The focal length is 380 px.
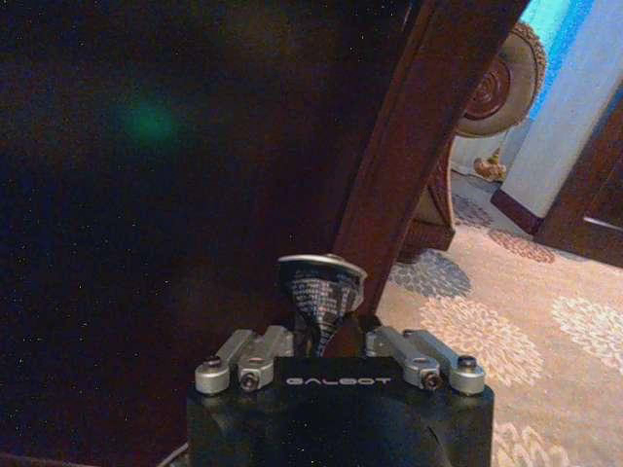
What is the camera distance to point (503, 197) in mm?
2125

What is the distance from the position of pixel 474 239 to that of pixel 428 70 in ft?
4.906

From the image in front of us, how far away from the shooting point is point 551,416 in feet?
2.672

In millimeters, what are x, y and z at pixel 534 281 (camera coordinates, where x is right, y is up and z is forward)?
(846, -167, 1403)

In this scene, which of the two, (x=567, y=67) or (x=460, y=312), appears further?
(x=567, y=67)

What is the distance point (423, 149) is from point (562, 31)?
2663mm

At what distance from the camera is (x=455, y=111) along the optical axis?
1.016 feet

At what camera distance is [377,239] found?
1.266 feet

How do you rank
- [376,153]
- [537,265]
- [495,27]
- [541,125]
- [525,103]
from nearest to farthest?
[495,27]
[376,153]
[525,103]
[537,265]
[541,125]

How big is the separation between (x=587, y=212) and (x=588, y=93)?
1.747 ft

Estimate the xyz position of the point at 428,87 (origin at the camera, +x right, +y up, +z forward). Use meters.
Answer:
(0.096, 0.118, 0.298)

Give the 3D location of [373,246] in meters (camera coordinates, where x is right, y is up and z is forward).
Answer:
(0.068, -0.010, 0.390)

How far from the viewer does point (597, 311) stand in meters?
1.304

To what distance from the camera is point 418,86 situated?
29.8cm

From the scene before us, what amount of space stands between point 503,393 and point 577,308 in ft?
2.162

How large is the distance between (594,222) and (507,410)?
4.235ft

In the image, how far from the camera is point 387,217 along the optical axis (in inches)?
14.71

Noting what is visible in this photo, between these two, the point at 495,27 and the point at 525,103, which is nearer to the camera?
the point at 495,27

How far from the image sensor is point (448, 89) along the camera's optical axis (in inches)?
11.72

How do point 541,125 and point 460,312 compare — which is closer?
point 460,312

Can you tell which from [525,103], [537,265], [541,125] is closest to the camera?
[525,103]

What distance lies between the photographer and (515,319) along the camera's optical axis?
1.133m

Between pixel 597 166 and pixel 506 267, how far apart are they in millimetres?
622
